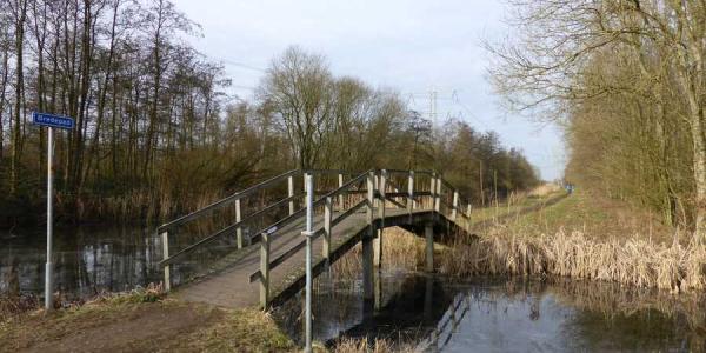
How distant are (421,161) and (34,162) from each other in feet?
63.2

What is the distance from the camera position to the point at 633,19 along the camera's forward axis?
12508mm

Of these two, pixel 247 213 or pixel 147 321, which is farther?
pixel 247 213

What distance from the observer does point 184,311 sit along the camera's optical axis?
668 cm

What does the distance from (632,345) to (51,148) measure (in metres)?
8.21

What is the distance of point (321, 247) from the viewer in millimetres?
8961

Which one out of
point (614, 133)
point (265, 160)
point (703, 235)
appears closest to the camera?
point (703, 235)

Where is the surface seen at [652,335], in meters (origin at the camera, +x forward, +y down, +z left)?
(8.19, 2.39, -4.49)

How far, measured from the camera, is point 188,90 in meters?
26.3

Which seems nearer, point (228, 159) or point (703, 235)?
point (703, 235)

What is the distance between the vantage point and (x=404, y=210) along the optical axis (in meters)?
12.8

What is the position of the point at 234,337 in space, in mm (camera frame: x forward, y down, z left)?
(5844, 1719, 1266)

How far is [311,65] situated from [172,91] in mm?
6735

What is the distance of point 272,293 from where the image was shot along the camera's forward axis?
23.1ft

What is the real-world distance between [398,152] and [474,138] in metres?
10.3

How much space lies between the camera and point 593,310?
31.9ft

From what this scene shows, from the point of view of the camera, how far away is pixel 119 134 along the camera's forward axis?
2538 cm

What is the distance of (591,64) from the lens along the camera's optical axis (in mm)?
13406

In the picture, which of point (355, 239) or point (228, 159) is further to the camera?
point (228, 159)

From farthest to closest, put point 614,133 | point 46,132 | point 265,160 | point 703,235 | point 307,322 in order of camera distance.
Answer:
point 265,160 > point 46,132 > point 614,133 > point 703,235 > point 307,322

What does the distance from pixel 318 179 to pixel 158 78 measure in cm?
871

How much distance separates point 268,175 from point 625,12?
17075mm

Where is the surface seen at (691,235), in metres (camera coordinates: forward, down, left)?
(12.38, 1.35, -7.67)
